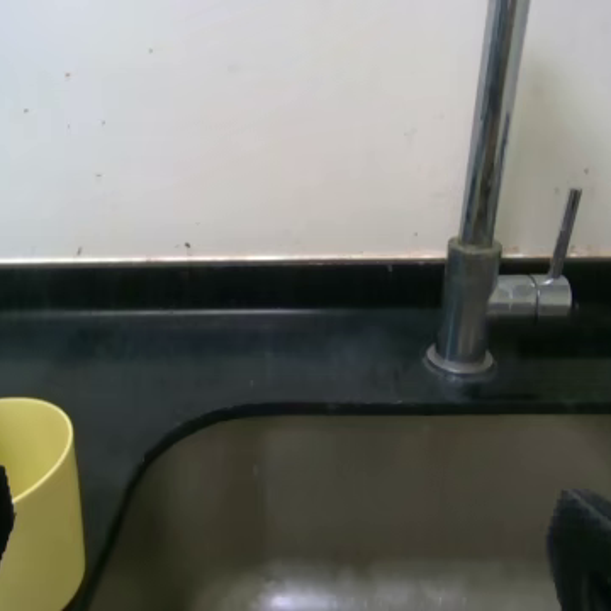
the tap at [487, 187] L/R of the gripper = right
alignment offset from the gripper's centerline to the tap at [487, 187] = right: 14.0 centimetres, down: 3.4 centimetres
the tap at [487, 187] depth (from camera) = 38.8 centimetres
